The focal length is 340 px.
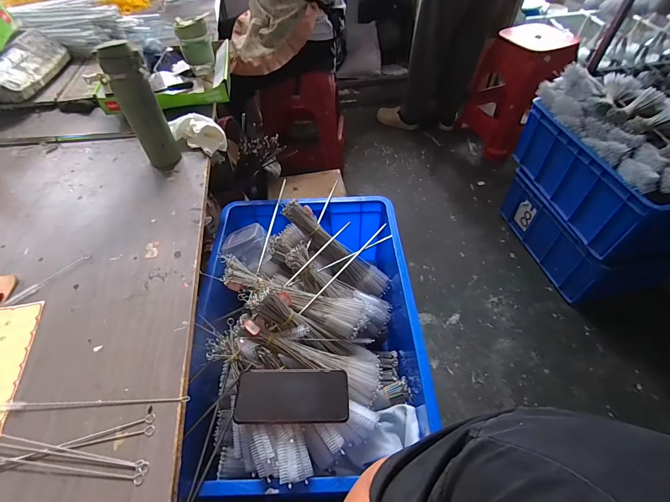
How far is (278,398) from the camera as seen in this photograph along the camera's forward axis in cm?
50.3

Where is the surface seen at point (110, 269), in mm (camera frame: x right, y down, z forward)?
(-359, 30, 546)

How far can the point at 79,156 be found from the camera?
0.74m

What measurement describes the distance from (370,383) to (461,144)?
162.4 centimetres

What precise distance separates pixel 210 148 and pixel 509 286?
3.688 ft

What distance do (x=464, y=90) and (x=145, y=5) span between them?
140.6 centimetres

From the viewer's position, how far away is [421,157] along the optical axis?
1.80 m

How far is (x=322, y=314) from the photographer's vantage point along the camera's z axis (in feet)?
1.95

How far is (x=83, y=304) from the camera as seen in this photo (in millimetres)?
503

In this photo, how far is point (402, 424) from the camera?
0.59 m

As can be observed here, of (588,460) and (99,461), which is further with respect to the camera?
(99,461)

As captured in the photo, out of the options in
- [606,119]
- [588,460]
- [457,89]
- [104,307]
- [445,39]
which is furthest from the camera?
[457,89]

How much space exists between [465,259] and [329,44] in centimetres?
98.6

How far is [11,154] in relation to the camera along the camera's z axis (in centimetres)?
74.5

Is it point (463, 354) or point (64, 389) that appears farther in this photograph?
point (463, 354)

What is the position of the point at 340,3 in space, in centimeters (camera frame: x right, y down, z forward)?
(2.2, -95.1, 131.3)

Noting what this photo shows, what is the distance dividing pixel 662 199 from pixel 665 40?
127.6 centimetres

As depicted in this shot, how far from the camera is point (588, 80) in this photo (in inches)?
40.27

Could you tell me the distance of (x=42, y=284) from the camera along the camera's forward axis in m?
0.53

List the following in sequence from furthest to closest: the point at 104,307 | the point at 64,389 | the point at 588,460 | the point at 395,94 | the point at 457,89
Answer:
the point at 395,94
the point at 457,89
the point at 104,307
the point at 64,389
the point at 588,460

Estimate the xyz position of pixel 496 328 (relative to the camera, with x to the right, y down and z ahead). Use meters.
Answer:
(0.562, 0.268, 1.186)

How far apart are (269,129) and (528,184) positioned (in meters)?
1.16

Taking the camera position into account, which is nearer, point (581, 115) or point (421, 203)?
point (581, 115)
